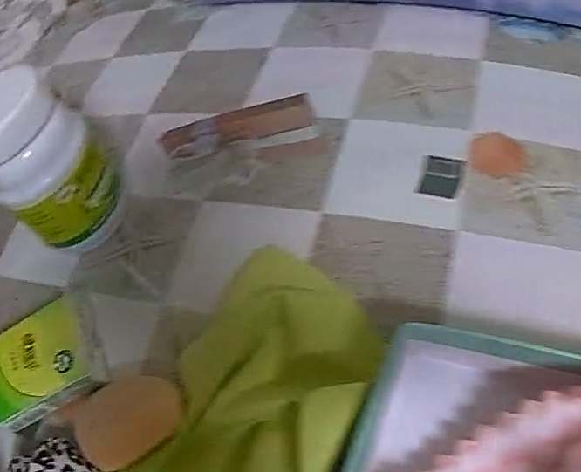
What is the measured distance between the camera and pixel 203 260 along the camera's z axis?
0.27m

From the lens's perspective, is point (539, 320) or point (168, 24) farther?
point (168, 24)

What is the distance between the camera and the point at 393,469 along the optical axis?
0.624 feet

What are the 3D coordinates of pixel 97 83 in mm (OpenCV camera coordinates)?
(-145, -118, 374)

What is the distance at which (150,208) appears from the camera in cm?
29.4

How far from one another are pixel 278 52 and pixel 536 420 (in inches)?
10.66

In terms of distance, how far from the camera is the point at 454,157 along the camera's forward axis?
0.27m

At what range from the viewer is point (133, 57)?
38.0 cm

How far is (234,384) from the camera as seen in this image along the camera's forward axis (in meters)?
0.22

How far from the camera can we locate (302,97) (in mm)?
311

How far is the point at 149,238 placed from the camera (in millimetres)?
283

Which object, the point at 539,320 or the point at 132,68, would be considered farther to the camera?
the point at 132,68

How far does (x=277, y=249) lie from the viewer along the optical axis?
0.26m

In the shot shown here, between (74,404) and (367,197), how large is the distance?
0.18m

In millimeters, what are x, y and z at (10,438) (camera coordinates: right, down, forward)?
(-152, 98, 241)

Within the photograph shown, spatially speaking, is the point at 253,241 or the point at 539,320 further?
the point at 253,241

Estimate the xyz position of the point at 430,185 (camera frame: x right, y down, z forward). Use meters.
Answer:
(0.068, -0.026, 0.259)

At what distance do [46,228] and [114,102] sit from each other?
13.0 cm

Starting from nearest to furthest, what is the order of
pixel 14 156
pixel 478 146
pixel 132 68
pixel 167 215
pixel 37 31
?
pixel 14 156, pixel 478 146, pixel 167 215, pixel 132 68, pixel 37 31

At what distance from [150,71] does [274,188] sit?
0.16 m

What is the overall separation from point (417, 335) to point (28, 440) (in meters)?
0.20

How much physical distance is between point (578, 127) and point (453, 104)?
71 mm

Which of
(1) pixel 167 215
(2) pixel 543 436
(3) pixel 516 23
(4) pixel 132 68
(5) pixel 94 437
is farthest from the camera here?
(4) pixel 132 68
